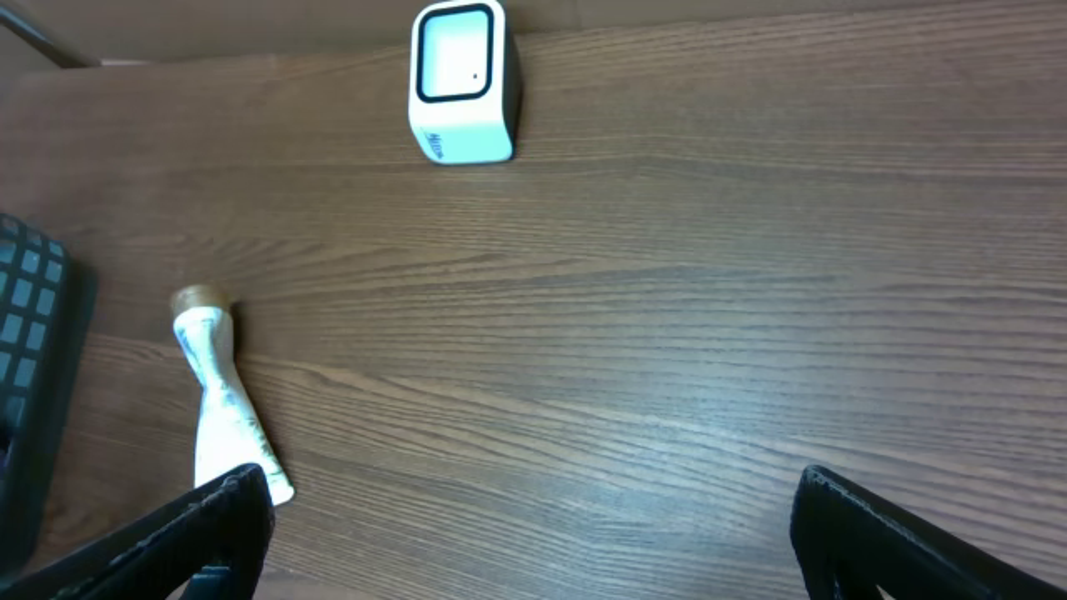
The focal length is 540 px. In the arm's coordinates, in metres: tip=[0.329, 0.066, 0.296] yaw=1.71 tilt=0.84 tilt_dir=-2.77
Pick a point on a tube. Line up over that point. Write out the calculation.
Tube: pixel (230, 439)
Spot straight below the gripper: (640, 508)
Error right in the picture ≈ -0.324 m
Error up in the picture ≈ 0.050 m
Picture right, in the arm's axes = (cos(yaw), sin(yaw)) = (cos(1.71), sin(1.71)) = (-0.139, 0.990)
Picture up, in the arm's axes = (-sin(yaw), cos(yaw)) = (-0.990, -0.139)
Move = error right × picture right + error up × picture up = -0.324 × (-0.139, 0.990) + 0.050 × (-0.990, -0.139) = (-0.004, -0.328) m
Goal = tip + move = (0.329, 0.066) + (-0.004, -0.328) = (0.325, -0.262) m
Distance to move = √((-0.004)² + (-0.328)²) = 0.328 m
Lined up to begin with (within 0.02 m)? 0.328 ≥ 0.02, so no
